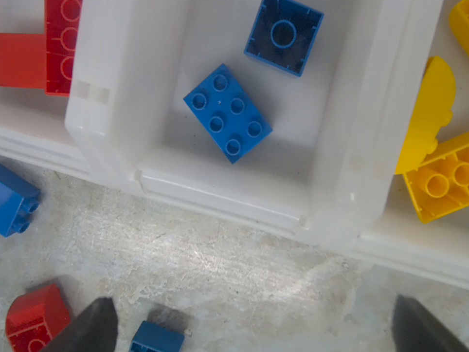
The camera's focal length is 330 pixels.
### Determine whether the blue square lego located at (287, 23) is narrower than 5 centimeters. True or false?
True

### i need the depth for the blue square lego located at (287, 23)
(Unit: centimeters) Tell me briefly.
The z-distance from the camera to the blue square lego located at (287, 23) is 16.8 centimeters.

